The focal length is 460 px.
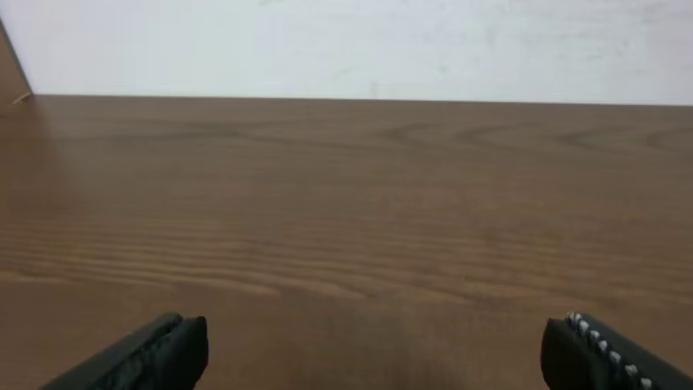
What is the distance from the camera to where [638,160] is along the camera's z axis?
45.2 cm

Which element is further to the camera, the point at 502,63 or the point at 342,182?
the point at 502,63

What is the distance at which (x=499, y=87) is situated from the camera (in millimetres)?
578

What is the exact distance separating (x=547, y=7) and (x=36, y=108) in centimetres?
67.1

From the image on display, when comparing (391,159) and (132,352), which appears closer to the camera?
(132,352)

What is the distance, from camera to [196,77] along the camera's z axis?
2.066 ft

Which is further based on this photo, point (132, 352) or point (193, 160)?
point (193, 160)

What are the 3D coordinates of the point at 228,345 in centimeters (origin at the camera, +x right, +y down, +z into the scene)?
(-7.3, 9.4, 29.7)

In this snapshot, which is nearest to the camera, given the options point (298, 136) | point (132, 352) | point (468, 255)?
point (132, 352)

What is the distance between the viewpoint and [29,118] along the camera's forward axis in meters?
0.61

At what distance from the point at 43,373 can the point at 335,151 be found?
1.020 feet

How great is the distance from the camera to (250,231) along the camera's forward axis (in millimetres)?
392

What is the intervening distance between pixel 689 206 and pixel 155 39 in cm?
63.3

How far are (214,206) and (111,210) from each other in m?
0.09

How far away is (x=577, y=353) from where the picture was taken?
0.09 m

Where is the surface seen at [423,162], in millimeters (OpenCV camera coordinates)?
(80, -34, 470)

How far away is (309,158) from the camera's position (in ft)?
1.61

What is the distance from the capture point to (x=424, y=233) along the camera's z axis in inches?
14.82

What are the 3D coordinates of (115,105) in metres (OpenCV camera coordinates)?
(-0.309, -0.121, 0.634)

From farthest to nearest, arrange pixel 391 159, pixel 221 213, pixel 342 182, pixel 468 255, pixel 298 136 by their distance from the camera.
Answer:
pixel 298 136, pixel 391 159, pixel 342 182, pixel 221 213, pixel 468 255

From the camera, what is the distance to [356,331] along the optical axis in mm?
299

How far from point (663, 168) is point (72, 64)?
0.74m

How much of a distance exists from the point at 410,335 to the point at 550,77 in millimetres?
419
